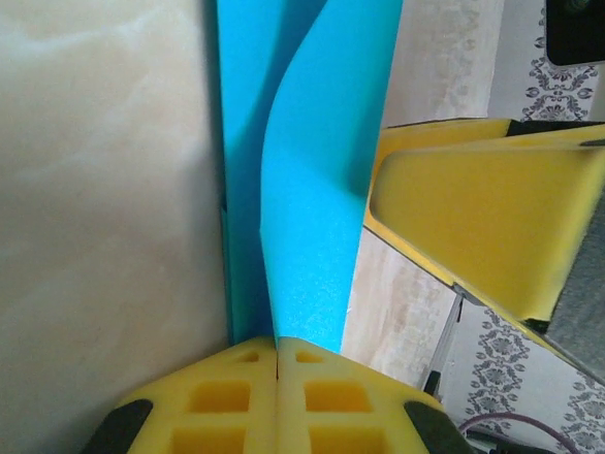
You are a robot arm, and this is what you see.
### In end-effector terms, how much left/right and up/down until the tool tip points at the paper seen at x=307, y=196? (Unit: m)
Right: 0.006 metres / up: 0.035 metres

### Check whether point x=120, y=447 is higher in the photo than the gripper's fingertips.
No

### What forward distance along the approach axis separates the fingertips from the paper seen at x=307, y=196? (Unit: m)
0.014 metres

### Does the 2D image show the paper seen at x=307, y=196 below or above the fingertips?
Above

